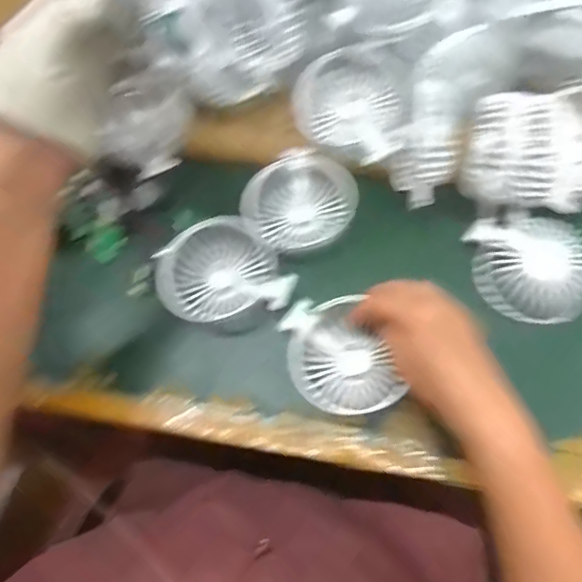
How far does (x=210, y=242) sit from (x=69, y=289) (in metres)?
0.131

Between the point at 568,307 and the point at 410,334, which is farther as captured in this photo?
the point at 568,307

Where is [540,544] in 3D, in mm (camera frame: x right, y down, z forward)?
(152, 153, 292)

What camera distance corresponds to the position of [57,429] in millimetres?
560

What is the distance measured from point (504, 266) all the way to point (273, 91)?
0.875 ft

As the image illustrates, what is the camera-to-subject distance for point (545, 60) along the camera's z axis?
393 mm

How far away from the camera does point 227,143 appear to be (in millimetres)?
461

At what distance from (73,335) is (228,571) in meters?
0.240

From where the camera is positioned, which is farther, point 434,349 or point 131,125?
point 131,125

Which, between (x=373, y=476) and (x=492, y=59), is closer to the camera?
(x=492, y=59)

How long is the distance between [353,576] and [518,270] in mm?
250

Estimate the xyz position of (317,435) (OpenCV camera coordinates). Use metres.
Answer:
(0.021, 0.109, 0.377)

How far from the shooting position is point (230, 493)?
37.8cm

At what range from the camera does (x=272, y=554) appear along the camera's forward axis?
1.037 feet

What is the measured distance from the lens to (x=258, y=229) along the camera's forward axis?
16.90 inches

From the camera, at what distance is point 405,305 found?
33.5 centimetres

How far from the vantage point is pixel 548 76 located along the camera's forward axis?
0.403 metres

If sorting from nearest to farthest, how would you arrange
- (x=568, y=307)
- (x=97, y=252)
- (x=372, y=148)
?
(x=568, y=307), (x=372, y=148), (x=97, y=252)

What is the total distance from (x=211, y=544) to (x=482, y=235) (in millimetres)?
299

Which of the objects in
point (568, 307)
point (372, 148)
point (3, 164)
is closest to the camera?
point (3, 164)

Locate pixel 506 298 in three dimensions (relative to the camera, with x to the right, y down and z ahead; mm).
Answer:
(171, 5, 370)

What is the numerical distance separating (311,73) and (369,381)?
0.898 feet

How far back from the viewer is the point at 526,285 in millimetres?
358
